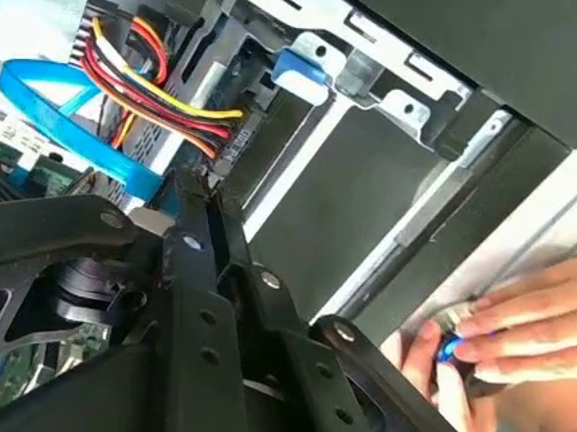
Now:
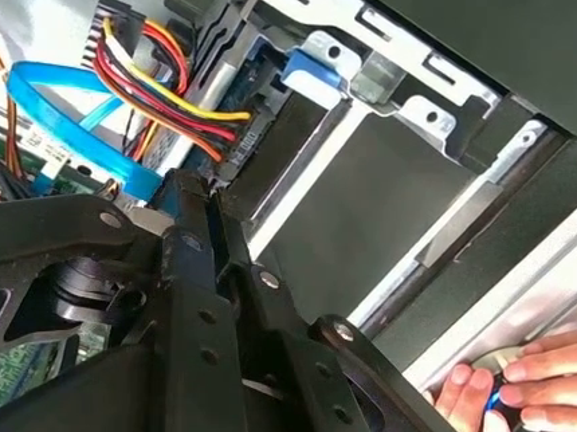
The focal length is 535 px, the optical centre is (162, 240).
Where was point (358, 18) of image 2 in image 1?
[346, 21]
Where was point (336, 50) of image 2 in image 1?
[322, 49]
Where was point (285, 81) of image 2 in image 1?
[276, 80]
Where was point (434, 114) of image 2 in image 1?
[410, 106]
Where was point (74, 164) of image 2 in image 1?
[46, 152]
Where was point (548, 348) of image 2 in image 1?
[495, 302]
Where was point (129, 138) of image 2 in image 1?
[103, 126]
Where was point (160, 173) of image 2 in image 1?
[158, 172]
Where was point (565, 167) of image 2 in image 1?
[527, 152]
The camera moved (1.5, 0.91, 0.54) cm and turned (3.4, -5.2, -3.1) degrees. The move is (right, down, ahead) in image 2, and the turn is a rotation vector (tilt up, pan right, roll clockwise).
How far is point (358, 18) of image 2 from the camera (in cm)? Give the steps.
Match in image 1: (346, 21)
Lens distortion: small
Corrected for the turn = (346, 21) rotated by (-3.4, 5.2, 3.1) degrees = (408, 62)
Shift in x = 408 - 358 = 50 px
Pixels from centre = 408 - 162 = 246 px
Depth = (focal length * move right - pixels from centre * move ahead) / shift = (535 * 1.5 - 246 * 0.54) / 50 = (802.5 - 132.84) / 50 = 669.66 / 50 = 13.4 cm
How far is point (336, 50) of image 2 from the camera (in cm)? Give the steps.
Match in image 1: (322, 49)
Lens distortion: small
Corrected for the turn = (322, 49) rotated by (-3.4, 5.2, 3.1) degrees = (382, 89)
Shift in x = 382 - 336 = 46 px
Pixels from centre = 382 - 162 = 220 px
Depth = (focal length * move right - pixels from centre * move ahead) / shift = (535 * 1.5 - 220 * 0.54) / 46 = (802.5 - 118.8) / 46 = 683.7 / 46 = 14.9 cm
